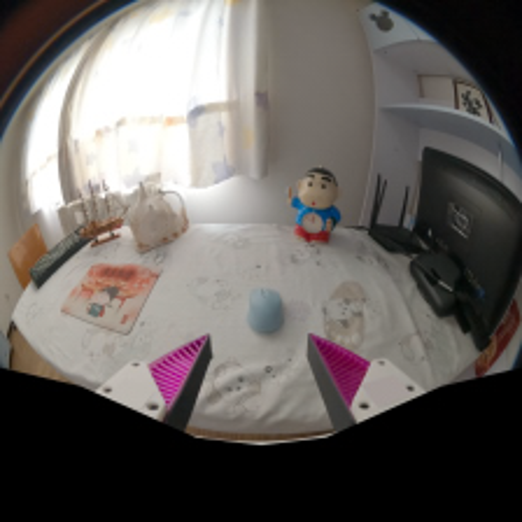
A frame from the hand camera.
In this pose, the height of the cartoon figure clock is 20.4cm.
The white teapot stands 14.0cm high.
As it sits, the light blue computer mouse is 3.9cm tall.
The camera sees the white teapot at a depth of 51.0cm.
